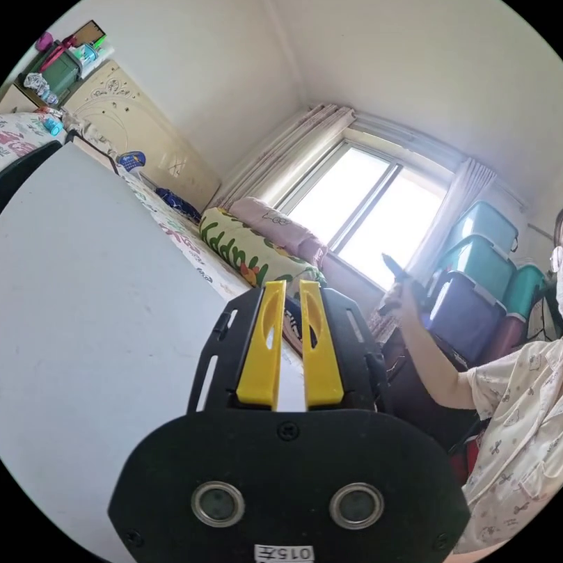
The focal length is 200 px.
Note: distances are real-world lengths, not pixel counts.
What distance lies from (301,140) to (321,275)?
96.13 inches

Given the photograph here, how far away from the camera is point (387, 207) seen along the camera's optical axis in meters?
2.368

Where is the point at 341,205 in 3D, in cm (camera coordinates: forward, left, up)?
(264.6, -87.0, 111.4)

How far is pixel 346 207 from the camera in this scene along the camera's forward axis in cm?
260.6

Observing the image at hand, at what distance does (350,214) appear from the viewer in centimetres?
254.2

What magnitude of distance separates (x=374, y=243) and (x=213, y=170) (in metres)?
2.768

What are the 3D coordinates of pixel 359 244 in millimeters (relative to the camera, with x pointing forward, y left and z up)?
(2383, -1012, 481)

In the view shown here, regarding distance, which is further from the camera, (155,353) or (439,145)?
(439,145)

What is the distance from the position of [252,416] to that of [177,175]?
325.6 cm

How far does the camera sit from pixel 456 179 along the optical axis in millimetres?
1659

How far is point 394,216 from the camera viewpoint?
2.296m

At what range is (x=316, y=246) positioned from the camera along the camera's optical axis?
1626 mm

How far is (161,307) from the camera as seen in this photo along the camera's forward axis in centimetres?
32.5

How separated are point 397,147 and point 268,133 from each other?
91.14 inches

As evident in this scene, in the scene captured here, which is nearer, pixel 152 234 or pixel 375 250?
pixel 152 234

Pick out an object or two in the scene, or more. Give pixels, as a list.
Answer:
- pale grey flat counter [82, 299]
- stacked teal plastic storage boxes [486, 236]
- bright window [374, 216]

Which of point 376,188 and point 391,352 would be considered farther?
point 376,188

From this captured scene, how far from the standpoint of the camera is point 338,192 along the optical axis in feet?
8.938
